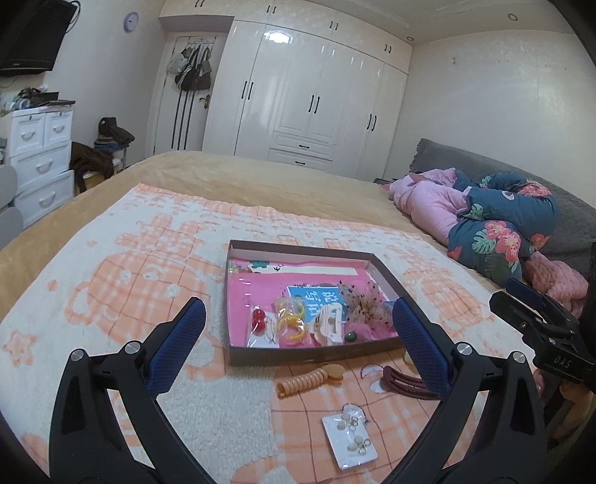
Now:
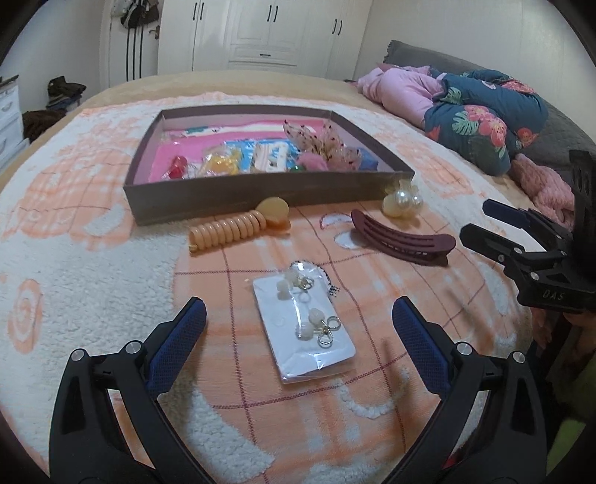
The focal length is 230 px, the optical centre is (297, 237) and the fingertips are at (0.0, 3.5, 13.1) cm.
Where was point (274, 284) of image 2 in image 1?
[335, 421]
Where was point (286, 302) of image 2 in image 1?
[342, 431]
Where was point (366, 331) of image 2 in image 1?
[384, 445]
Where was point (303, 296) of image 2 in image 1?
[351, 427]
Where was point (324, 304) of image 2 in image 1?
[362, 432]
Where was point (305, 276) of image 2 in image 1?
[352, 416]
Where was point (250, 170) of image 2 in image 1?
[315, 332]
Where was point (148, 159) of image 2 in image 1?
[228, 300]
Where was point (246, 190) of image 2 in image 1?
[314, 353]
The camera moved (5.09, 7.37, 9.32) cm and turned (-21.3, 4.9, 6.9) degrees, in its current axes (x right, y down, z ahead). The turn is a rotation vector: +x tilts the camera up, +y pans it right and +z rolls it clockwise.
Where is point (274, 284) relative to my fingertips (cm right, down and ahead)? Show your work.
Same point in image 1: (335, 421)
Lens distortion: too large to triangulate
Depth by eye ≈ 13.1 cm
Right of the camera = (x - centre x) × depth / focal length = (274 - 297) × 13.1 / 230 = -1.3 cm
Down from the camera = (y - centre y) × depth / focal length = (284 - 237) × 13.1 / 230 = 2.7 cm
From the fingertips = (right, down, depth) - fingertips = (-1.3, 2.7, 13.1) - (0.0, 3.5, 13.1) = (-1.3, -0.8, 0.0) cm
If I closed now, would that point be between the fingertips? yes
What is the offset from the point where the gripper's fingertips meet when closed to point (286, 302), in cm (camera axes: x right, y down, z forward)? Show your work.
Same point in image 1: (342, 431)
Lens distortion: too large to triangulate
Depth by eye ≈ 12.1 cm
Right of the camera ≈ -0.6 cm
Down from the camera ≈ 3.6 cm
From the fingertips = (right, down, depth) - fingertips = (-0.6, 3.6, 12.1) - (0.0, 3.5, 13.1) = (-0.6, 0.1, -1.0) cm
If I closed now, would that point be between the fingertips? yes
